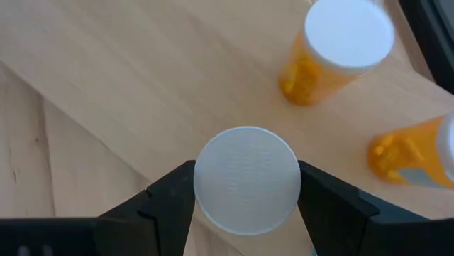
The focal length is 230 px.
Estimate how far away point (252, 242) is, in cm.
15.9
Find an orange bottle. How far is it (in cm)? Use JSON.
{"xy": [410, 153], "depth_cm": 13.3}
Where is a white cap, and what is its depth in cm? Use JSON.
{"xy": [246, 170], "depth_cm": 9.4}
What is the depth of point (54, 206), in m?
0.202
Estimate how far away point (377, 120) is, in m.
0.177
